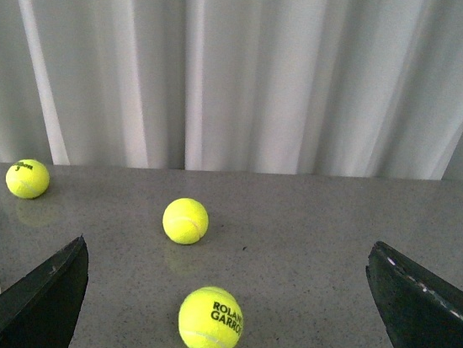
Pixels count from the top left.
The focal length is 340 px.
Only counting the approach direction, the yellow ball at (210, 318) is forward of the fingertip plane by five inches.
